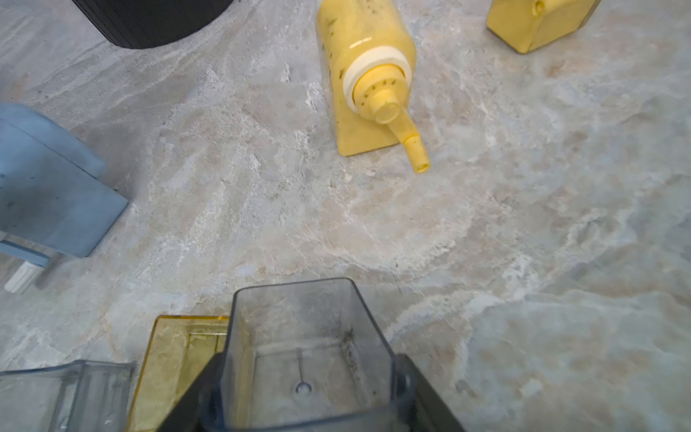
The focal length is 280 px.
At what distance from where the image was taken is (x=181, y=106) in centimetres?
24.7

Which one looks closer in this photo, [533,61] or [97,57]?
[533,61]

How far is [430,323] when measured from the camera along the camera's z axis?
163 mm

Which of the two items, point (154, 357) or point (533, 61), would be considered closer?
point (154, 357)

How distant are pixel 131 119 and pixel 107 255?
12.6 cm

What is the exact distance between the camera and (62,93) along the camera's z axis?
26.9 centimetres

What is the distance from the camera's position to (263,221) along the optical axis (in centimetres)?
19.4

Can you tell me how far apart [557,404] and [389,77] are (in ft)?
0.540

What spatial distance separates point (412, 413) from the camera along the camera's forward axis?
7.8 centimetres

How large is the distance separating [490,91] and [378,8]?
127 mm

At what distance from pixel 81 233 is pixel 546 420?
0.289 metres

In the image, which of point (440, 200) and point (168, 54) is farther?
point (168, 54)

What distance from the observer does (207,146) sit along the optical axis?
0.225m

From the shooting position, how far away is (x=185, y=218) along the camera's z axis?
0.199 m

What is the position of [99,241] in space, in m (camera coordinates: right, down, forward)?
(-0.185, 0.018, 0.196)

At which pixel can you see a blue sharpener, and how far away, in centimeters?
(22, 181), 14.0 centimeters

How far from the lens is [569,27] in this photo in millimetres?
234

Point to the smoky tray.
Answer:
(303,327)

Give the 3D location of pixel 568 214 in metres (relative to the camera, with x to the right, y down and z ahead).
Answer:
(0.132, -0.001, 0.184)
